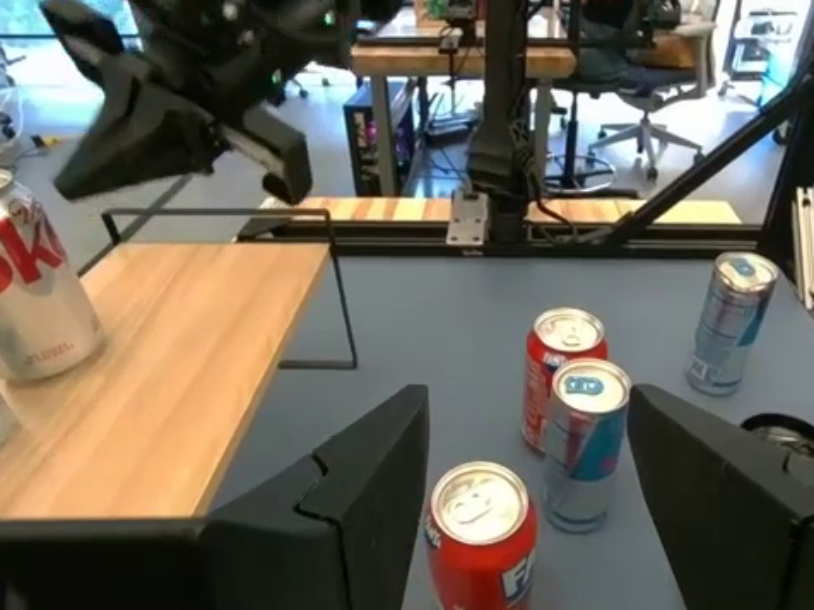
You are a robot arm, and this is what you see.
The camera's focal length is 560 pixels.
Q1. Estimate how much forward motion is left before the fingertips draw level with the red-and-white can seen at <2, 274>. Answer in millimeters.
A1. Still 203 millimeters.

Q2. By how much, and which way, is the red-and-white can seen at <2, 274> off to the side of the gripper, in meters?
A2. From here, 0.281 meters left.

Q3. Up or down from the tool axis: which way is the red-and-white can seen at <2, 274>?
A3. It's down.

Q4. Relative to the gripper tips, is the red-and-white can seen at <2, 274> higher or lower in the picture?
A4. In the picture, the red-and-white can seen at <2, 274> appears higher than the gripper tips.

